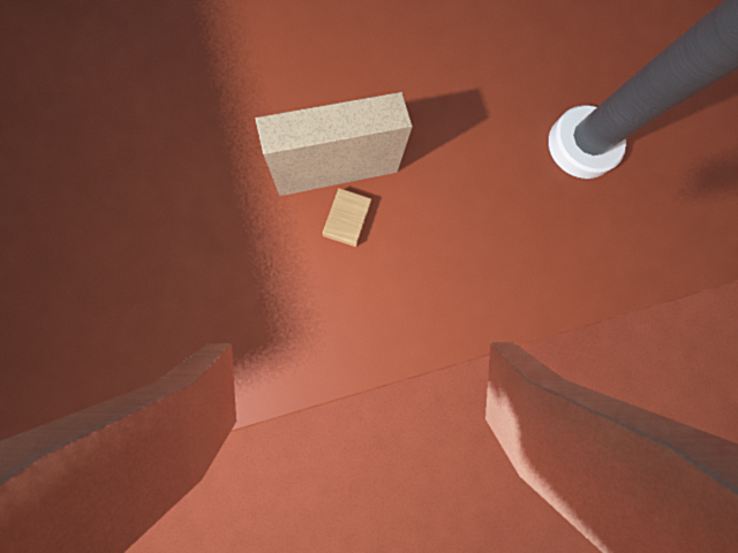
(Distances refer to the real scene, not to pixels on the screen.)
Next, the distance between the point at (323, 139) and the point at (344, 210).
around 93 mm

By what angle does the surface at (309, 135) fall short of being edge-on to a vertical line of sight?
around 90°

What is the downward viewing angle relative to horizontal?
around 78°

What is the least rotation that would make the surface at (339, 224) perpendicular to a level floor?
around 90°

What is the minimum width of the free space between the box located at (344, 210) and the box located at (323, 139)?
around 10 mm

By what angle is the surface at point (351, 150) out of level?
around 90°

